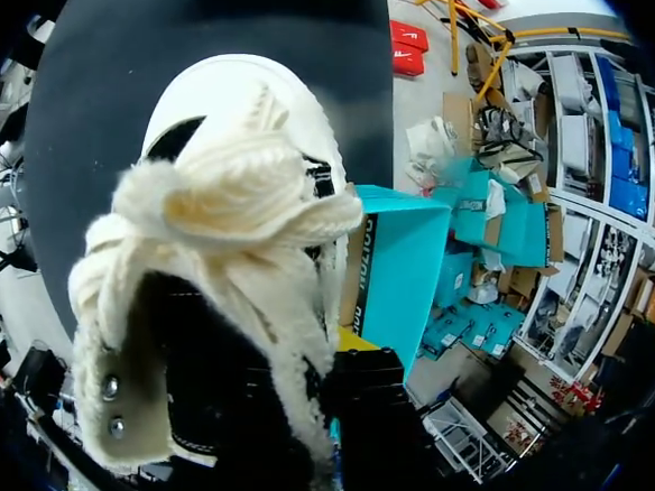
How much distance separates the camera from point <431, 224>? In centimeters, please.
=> ~25.1 cm
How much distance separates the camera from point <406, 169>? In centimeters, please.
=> ~119.9 cm
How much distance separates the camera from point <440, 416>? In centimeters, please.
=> ~233.1 cm
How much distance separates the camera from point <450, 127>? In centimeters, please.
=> ~116.0 cm
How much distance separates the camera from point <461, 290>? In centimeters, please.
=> ~143.3 cm
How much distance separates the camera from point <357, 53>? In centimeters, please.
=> ~27.4 cm
